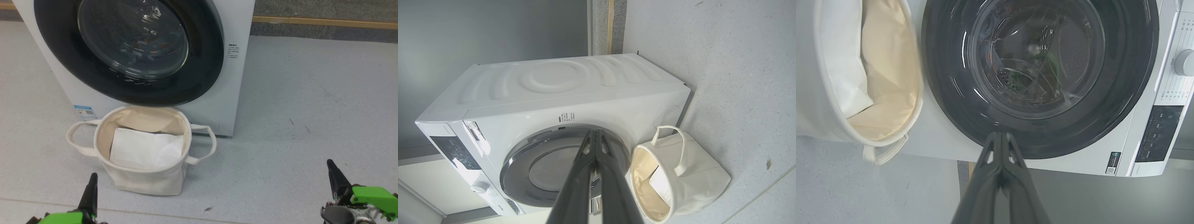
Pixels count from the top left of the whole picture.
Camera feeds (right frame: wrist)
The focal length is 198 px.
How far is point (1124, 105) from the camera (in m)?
0.403
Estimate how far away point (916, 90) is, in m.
0.477
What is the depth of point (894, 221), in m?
0.778
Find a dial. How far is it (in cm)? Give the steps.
Position in the image: (1189, 61)
Opposite edges: (1185, 75), (1189, 49)
Apparent size = sqrt((1189 - 1185)**2 + (75 - 49)**2) = 26 px
Real size ~ 5.1 cm
Depth = focal length * real size / apparent size = 198 * 5.1 / 26 = 38.8 cm
